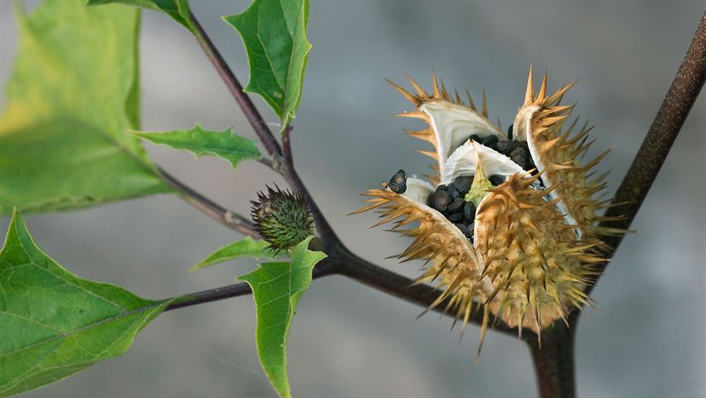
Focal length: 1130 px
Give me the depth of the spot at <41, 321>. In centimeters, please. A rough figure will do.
about 22 centimeters

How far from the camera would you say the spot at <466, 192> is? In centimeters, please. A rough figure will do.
about 22 centimeters

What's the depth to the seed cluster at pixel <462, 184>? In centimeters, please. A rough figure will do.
about 22 centimeters

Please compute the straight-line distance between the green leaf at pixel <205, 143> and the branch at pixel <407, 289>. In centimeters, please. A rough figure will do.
about 5 centimeters

